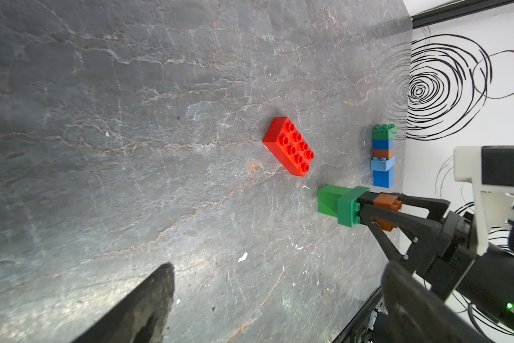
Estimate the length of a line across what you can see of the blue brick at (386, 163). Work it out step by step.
Physical span ~ 5.5 cm
Edges: (370, 165), (395, 162)
Apparent span = sqrt((395 - 370)**2 + (165 - 162)**2) = 25 px
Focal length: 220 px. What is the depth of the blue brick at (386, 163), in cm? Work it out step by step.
Depth = focal length * physical span / apparent span = 220 * 5.5 / 25 = 48.4 cm
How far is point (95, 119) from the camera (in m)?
0.13
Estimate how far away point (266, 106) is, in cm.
23.4
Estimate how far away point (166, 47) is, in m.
0.16
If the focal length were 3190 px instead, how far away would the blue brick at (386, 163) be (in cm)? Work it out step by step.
Depth = focal length * physical span / apparent span = 3190 * 5.5 / 25 = 701.8 cm
